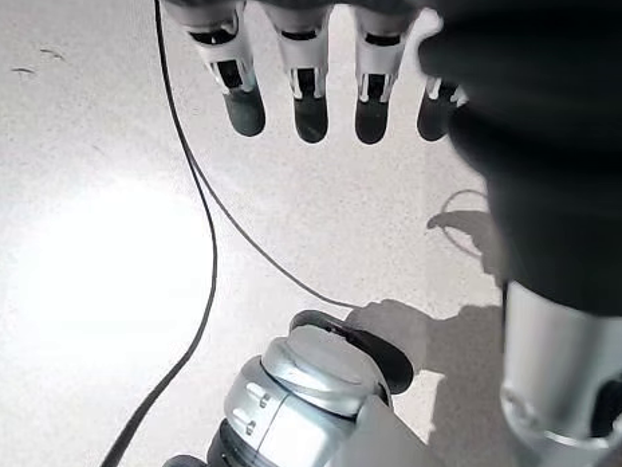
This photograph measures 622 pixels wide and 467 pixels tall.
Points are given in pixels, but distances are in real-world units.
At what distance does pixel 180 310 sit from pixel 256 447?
39.3 cm

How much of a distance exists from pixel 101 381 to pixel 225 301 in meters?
0.199

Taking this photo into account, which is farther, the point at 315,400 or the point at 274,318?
the point at 274,318

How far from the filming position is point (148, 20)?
0.675 meters

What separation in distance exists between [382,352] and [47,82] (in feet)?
2.140

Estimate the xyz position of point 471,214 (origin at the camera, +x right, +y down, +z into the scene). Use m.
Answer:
(0.267, -0.033, 0.669)

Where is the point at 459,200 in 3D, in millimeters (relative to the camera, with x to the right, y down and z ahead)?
(247, -55, 672)

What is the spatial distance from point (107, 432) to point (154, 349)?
0.124m

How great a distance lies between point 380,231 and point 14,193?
0.545m

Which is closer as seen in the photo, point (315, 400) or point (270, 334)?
point (315, 400)

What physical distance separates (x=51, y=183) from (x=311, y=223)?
0.386 metres

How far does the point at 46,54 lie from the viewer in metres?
0.667

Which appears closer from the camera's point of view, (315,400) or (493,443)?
(315,400)

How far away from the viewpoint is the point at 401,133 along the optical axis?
685 mm

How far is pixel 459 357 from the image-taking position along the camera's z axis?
630mm

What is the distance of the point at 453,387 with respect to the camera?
0.624 meters

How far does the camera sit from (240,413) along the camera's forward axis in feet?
0.866

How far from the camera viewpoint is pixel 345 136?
0.678m

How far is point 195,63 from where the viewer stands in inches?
26.51

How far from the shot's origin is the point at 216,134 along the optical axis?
0.660 metres

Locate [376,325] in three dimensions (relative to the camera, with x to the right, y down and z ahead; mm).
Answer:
(102, 143, 631)
